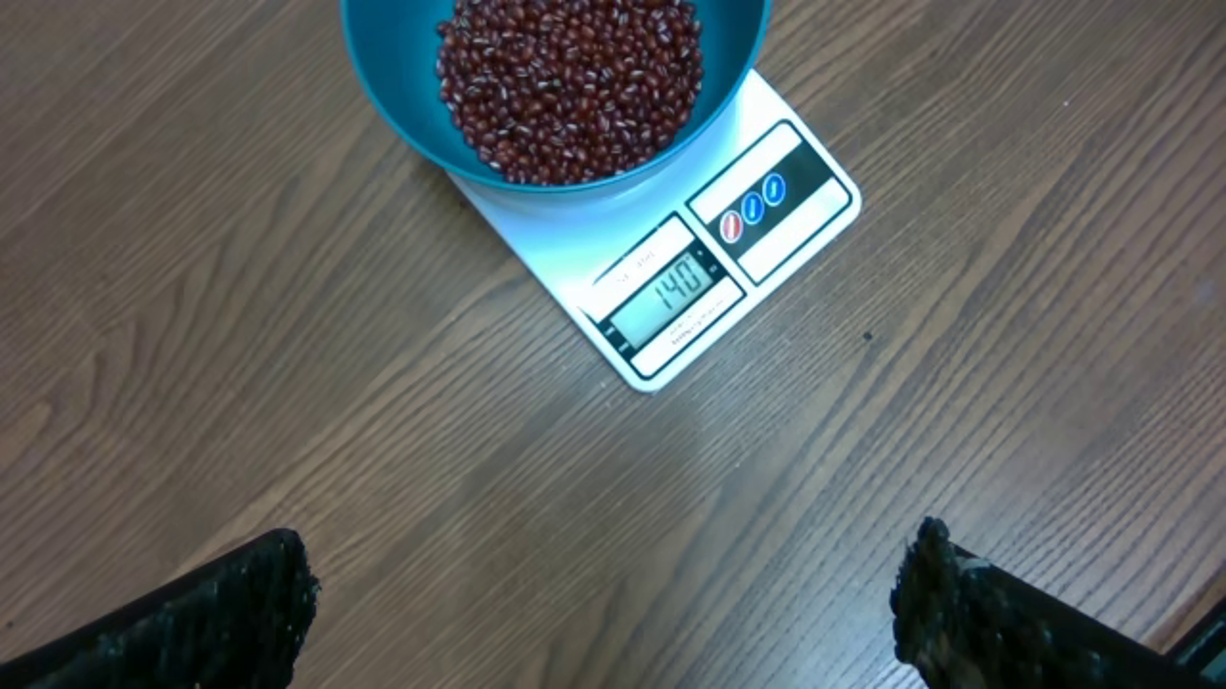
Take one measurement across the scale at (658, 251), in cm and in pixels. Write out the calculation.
Actual size ≈ 15.2 cm
Edge pixels: (549, 289), (777, 94)
Size in pixels = sqrt((777 - 549)^2 + (289 - 94)^2) = 300 px
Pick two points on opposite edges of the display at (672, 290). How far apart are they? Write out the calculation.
Actual size ≈ 5.2 cm
Edge pixels: (623, 333), (701, 266)
Size in pixels = sqrt((701 - 623)^2 + (333 - 266)^2) = 103 px
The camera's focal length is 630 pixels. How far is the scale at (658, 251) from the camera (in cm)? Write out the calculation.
Distance = focal length * actual size / size in pixels = 630 * 15.2 / 300 = 31.9 cm
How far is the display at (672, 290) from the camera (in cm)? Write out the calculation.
Distance = focal length * actual size / size in pixels = 630 * 5.2 / 103 = 31.8 cm
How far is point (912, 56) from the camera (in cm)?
33.4
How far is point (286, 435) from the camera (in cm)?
33.5
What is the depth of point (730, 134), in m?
0.312
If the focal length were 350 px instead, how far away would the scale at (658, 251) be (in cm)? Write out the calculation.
Distance = focal length * actual size / size in pixels = 350 * 15.2 / 300 = 17.7 cm
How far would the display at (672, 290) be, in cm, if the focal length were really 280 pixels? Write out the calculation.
Distance = focal length * actual size / size in pixels = 280 * 5.2 / 103 = 14.1 cm
